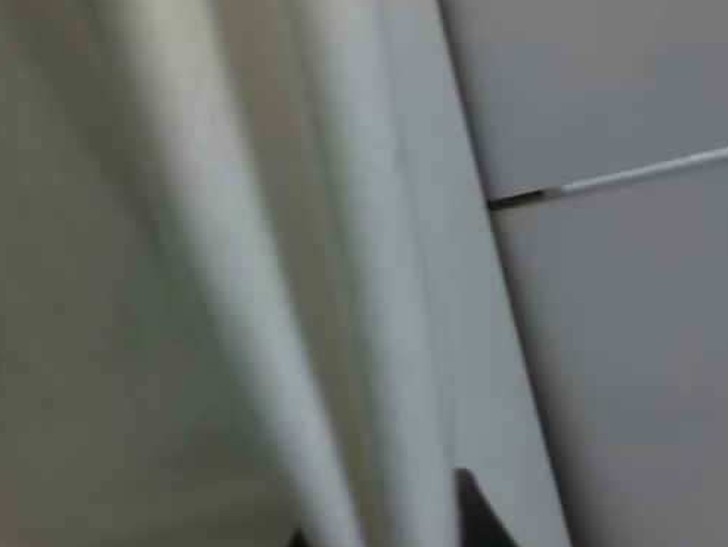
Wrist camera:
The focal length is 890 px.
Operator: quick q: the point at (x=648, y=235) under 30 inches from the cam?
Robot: Yep.
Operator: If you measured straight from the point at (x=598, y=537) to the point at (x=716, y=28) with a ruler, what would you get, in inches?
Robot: 12.6 inches.
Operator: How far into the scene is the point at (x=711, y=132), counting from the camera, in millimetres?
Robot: 447 millimetres.
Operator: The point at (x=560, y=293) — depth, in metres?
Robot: 0.534 metres.
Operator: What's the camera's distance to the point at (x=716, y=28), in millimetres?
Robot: 428 millimetres.
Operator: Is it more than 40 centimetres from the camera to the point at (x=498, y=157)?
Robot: Yep.
